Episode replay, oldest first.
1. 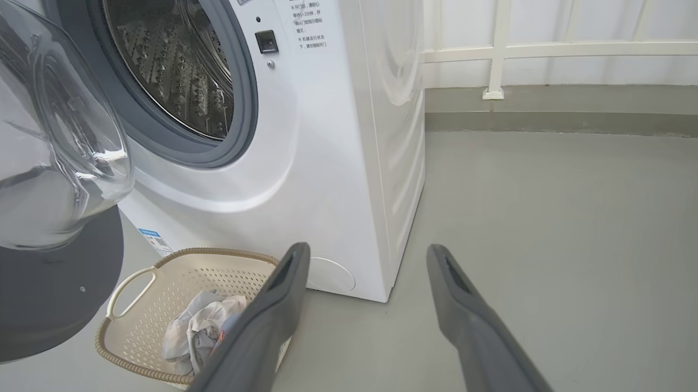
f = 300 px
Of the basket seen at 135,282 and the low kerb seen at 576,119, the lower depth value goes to the basket.
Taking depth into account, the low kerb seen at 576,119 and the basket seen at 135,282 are 1157 millimetres apart.
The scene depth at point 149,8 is 529 millimetres.
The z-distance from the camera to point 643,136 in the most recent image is 817 millimetres.
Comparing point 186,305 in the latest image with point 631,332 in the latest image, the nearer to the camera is point 631,332 in the latest image.
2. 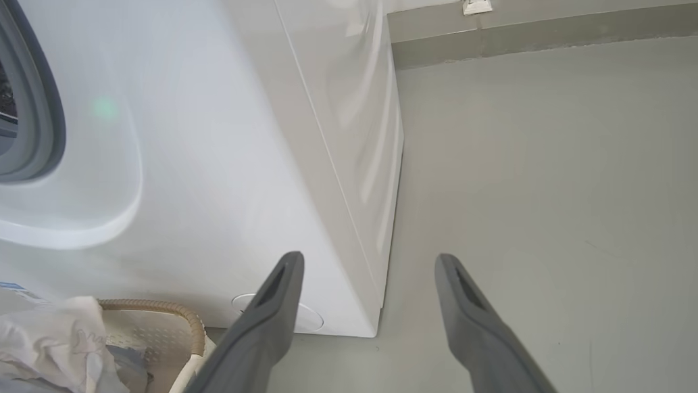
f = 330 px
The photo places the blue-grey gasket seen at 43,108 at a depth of 221 millimetres.
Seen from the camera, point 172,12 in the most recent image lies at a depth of 147 millimetres.
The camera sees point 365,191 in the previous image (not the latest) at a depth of 372 millimetres.
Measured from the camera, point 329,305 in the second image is 328 millimetres away.
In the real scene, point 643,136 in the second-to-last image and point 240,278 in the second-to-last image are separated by 1132 millimetres, point to point.
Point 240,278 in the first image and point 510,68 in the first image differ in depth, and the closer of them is point 240,278 in the first image.
